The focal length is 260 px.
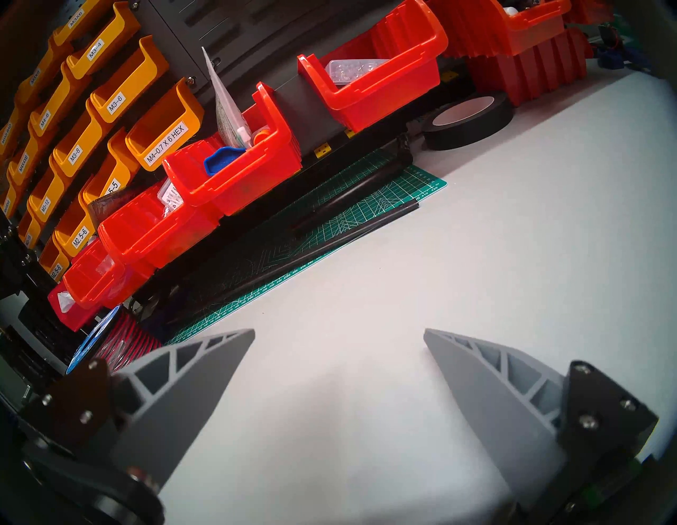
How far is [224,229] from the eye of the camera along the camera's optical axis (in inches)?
19.39

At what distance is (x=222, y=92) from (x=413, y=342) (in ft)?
0.78

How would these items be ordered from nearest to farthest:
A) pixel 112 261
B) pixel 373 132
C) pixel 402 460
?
pixel 402 460, pixel 112 261, pixel 373 132

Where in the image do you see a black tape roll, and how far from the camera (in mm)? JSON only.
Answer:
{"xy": [469, 121], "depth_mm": 257}

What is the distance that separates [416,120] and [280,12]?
25.2cm

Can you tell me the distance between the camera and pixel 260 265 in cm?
33.2

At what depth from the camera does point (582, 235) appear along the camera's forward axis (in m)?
0.12

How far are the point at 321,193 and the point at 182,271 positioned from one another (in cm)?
35.0

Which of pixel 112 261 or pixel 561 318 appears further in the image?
pixel 112 261

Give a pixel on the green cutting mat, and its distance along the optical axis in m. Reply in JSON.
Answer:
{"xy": [329, 220], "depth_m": 0.316}

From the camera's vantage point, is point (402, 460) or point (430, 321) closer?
point (402, 460)

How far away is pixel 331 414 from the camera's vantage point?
0.13 meters

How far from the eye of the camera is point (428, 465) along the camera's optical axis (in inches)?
3.52

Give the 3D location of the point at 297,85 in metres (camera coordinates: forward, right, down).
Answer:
(0.297, -0.050, -0.220)

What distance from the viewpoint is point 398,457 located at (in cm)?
9.8

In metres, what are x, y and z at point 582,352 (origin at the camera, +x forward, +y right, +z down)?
(0.085, 0.098, 0.036)

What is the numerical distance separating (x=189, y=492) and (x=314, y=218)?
28.2 centimetres

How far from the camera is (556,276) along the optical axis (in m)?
0.12

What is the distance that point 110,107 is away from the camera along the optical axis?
0.23 m
